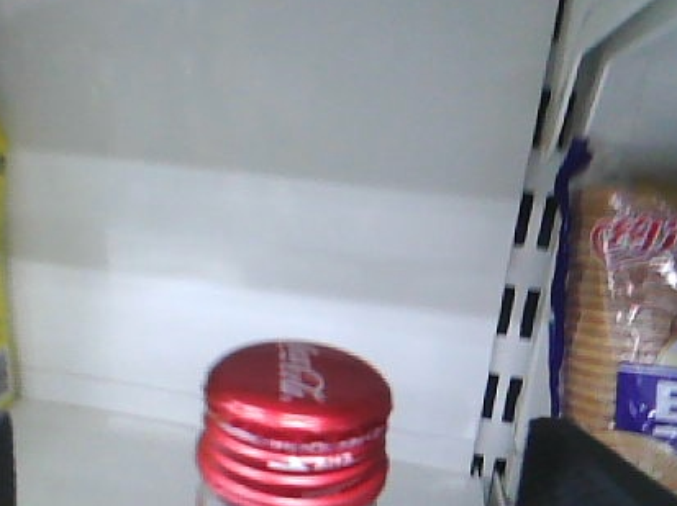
tool tip to the cap at (299, 420), distance please
Answer in meters. Number only.
Answer:
0.021
